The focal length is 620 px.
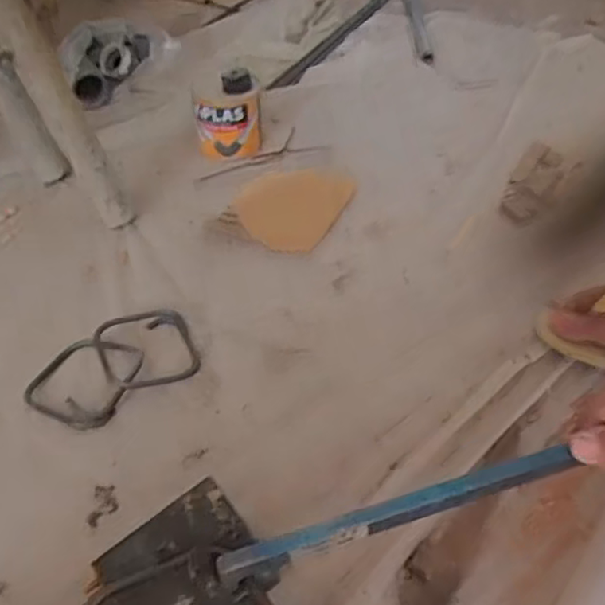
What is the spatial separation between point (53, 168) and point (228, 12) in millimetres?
589

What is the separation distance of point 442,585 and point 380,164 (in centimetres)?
57.4

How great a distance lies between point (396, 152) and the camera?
90.1cm

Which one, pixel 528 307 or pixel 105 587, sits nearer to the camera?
pixel 105 587

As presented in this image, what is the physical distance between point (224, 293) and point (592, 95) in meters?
0.741

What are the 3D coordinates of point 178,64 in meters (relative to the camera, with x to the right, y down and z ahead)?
(-0.205, -0.394, 1.039)

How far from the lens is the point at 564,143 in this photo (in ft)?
3.077

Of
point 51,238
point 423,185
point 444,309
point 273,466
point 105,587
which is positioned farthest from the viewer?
point 423,185

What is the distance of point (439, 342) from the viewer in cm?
66.0

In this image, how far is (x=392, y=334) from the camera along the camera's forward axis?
0.666 meters

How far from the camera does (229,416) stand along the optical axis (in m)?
0.594

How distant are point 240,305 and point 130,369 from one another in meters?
0.139

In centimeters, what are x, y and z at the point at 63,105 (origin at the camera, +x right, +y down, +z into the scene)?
(-26.5, -21.8, 69.2)

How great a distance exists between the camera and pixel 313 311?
0.689 meters

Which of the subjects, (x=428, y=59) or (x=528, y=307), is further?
(x=428, y=59)

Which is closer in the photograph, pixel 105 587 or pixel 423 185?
pixel 105 587

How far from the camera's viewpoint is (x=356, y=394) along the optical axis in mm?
609

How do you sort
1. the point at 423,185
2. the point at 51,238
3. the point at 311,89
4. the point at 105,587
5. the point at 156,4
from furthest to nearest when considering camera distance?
the point at 156,4 > the point at 311,89 > the point at 423,185 > the point at 51,238 > the point at 105,587

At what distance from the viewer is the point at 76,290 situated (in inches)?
27.55

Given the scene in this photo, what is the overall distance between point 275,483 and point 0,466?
24.9cm

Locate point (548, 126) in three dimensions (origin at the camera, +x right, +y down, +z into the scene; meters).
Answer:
(0.388, -0.278, 0.976)

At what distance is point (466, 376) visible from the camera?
62.2cm

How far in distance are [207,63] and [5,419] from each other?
71.8 cm
